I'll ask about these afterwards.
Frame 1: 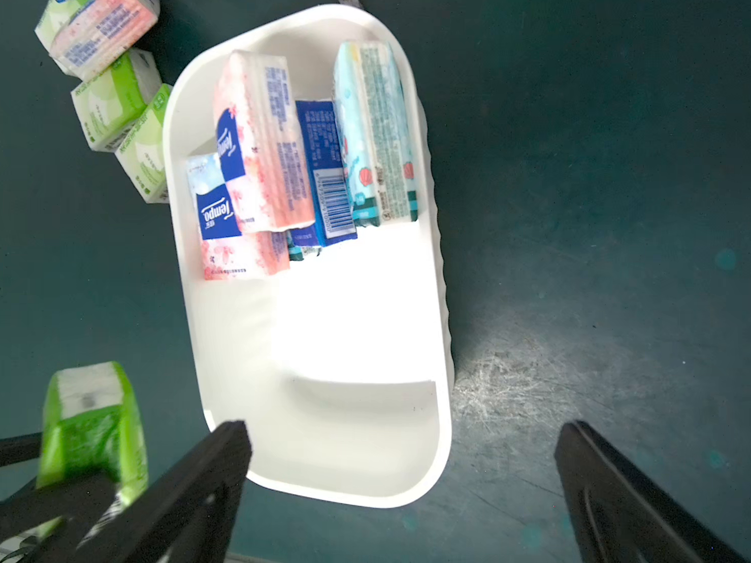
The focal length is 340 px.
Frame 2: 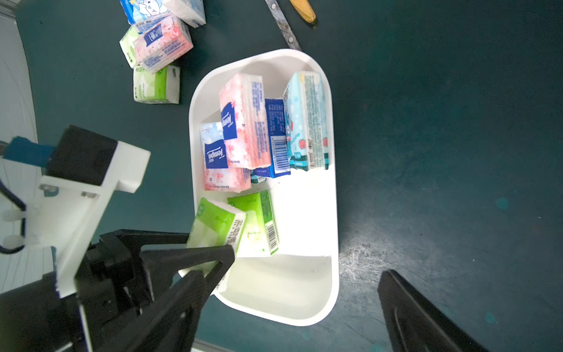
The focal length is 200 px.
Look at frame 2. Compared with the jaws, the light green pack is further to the left in the image.
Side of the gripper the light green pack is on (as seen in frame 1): left
